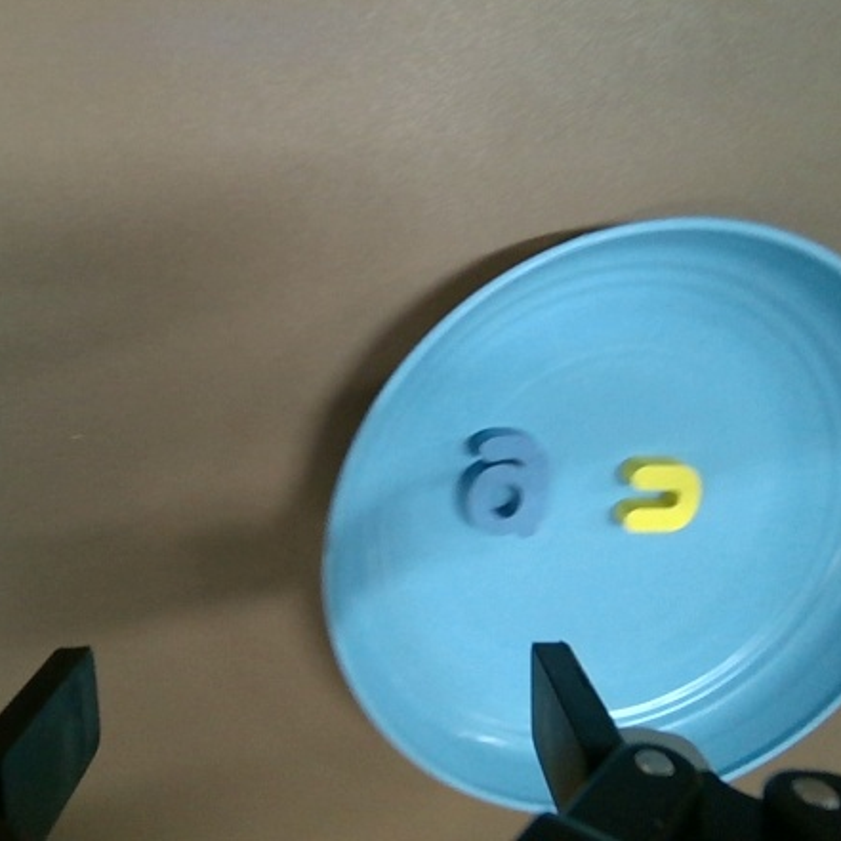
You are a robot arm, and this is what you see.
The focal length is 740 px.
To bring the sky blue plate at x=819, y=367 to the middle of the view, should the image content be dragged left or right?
left
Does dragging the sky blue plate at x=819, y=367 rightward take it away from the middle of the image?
yes
